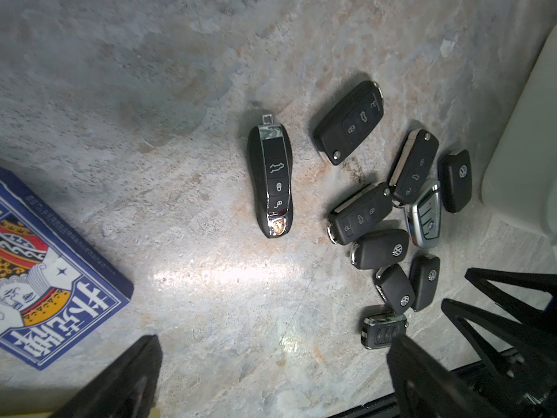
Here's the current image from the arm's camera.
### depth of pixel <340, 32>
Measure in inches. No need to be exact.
Close to 7 in.

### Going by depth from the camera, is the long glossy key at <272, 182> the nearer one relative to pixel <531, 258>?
yes

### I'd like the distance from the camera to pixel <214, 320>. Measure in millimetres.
Maybe 188 mm.

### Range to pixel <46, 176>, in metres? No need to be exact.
Estimated at 0.12 m.

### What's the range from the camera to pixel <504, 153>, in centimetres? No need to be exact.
The depth is 28 cm.

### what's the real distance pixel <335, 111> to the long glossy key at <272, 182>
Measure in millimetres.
About 71 mm apart.

